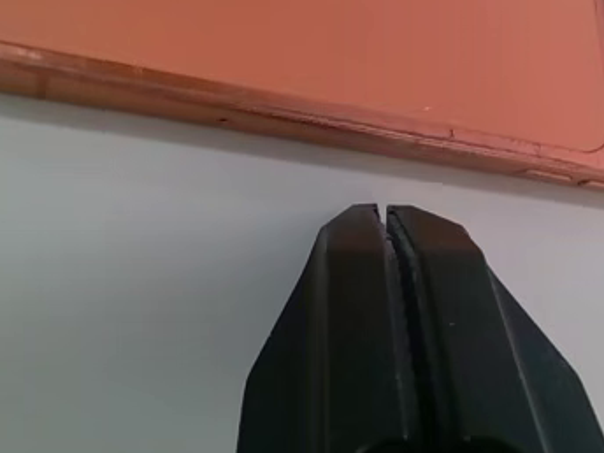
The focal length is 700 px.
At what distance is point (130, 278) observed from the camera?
0.09 metres

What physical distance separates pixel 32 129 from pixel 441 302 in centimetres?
5.6

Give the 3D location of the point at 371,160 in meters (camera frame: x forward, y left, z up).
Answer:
(0.105, -0.011, 0.010)

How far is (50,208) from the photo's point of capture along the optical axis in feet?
0.28

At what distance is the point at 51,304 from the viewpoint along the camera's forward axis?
0.279 ft

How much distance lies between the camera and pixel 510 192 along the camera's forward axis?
0.12 m

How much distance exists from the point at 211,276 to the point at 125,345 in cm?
1.4

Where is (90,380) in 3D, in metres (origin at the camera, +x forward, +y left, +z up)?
(0.085, 0.025, -0.018)

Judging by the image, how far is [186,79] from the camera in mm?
90

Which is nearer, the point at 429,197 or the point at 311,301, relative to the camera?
the point at 311,301

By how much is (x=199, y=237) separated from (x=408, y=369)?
39 mm

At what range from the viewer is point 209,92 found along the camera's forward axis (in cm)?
9.1

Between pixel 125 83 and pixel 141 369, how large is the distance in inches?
1.41

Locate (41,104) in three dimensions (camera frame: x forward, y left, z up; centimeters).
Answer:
(8.9, 3.4, 1.6)

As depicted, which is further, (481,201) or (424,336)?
(481,201)

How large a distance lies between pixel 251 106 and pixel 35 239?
0.03 metres

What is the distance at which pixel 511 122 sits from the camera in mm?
111

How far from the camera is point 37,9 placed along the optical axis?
0.274ft

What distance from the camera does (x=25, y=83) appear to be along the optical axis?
8.5 centimetres

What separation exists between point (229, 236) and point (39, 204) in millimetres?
24

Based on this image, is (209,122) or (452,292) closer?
(452,292)
